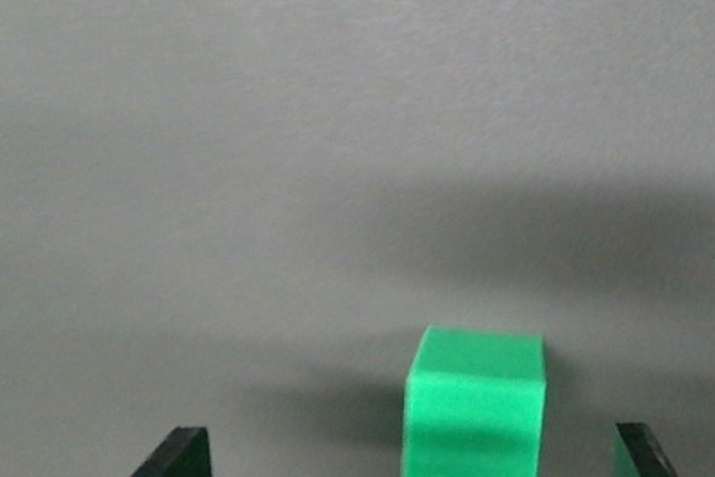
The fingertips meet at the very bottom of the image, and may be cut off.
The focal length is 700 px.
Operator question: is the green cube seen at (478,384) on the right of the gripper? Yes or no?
yes

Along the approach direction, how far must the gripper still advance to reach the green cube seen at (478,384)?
0.9 cm

